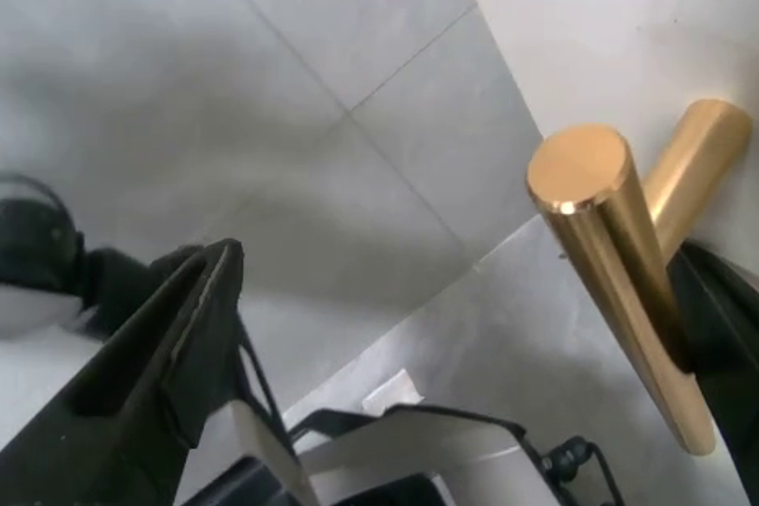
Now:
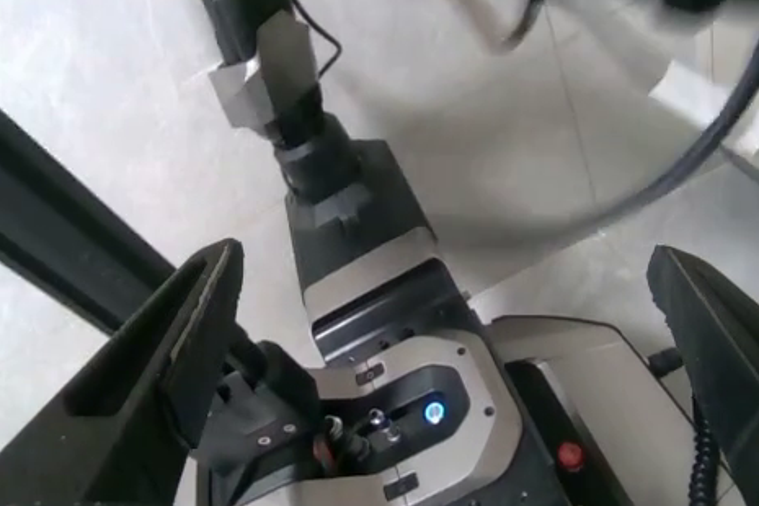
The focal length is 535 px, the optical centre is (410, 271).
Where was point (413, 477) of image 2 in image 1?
out of view
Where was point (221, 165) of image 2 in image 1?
hidden
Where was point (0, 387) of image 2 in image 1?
out of view
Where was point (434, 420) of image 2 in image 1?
out of view
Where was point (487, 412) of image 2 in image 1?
out of view
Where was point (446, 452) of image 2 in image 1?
out of view
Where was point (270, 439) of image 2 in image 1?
out of view
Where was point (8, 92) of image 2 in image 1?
out of view
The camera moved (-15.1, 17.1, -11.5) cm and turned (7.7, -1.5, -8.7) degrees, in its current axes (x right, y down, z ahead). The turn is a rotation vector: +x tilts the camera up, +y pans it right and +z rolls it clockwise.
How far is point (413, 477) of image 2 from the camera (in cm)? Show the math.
Same point in image 1: out of view, so can't triangulate
Depth ~ 37.3 cm
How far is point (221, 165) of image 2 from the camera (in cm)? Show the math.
Same point in image 1: hidden, so can't triangulate
Depth ~ 70.3 cm
